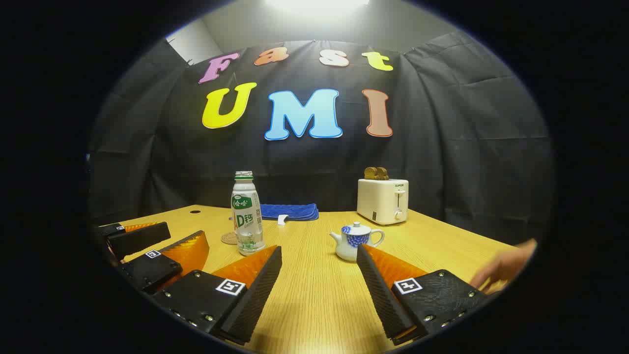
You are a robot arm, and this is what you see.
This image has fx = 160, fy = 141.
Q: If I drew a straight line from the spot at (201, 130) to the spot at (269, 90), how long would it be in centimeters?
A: 45.6
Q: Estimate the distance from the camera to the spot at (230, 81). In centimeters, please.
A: 68.0
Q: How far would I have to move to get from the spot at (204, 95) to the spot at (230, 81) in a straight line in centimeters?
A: 19.1
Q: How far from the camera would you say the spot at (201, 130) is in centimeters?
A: 64.8
